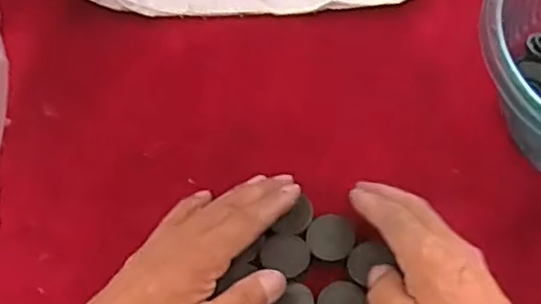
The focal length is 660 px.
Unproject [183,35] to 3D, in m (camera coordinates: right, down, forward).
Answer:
(-0.068, -0.092, 0.565)

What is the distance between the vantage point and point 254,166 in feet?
1.60

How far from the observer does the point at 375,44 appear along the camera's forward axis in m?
0.54

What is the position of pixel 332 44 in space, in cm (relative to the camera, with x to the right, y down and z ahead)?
(5.1, -8.5, 54.6)

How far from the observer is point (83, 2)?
572mm

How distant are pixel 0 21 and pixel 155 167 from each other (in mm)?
195

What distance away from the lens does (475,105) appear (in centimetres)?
49.5

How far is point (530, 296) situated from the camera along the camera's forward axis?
41.5 cm

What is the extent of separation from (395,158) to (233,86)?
0.461 feet

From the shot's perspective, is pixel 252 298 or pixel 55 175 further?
pixel 55 175

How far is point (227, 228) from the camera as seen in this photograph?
0.41 metres

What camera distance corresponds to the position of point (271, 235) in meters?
0.44

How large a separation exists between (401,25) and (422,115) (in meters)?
0.09

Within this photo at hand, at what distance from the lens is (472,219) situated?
0.46 m

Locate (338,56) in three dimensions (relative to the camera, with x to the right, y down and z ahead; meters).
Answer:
(0.055, -0.075, 0.540)

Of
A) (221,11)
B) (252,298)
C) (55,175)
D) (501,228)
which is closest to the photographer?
(252,298)

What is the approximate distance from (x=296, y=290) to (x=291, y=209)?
5.4cm

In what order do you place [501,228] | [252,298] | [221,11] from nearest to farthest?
[252,298] < [501,228] < [221,11]

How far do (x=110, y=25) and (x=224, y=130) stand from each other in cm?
14.1

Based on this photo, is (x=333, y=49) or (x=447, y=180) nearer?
(x=447, y=180)

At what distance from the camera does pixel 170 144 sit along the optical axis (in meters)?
0.52

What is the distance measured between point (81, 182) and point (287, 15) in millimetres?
212
